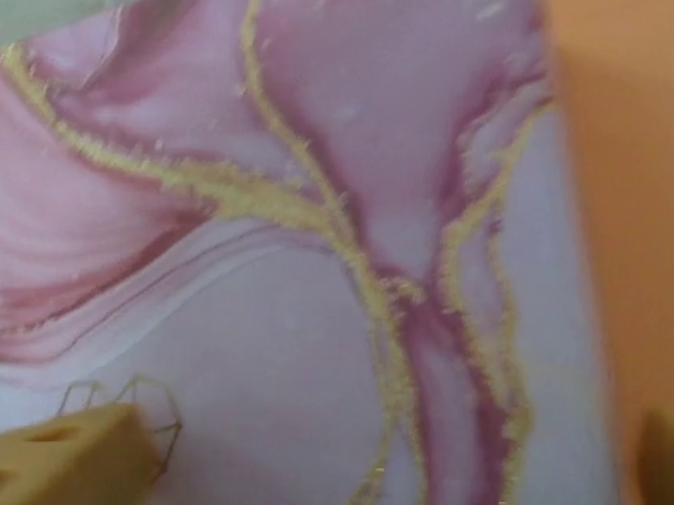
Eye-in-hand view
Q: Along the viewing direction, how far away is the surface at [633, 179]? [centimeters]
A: It's about 13.0 centimeters away.
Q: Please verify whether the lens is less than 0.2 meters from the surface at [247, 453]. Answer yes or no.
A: Yes.
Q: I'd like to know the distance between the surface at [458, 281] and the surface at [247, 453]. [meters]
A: They're about 0.041 meters apart.
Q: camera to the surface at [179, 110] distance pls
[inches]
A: It's roughly 4.0 inches from the lens.
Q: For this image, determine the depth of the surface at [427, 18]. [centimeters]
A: Maybe 8.2 centimeters.
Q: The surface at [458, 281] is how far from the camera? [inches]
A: I'd estimate 3.2 inches.
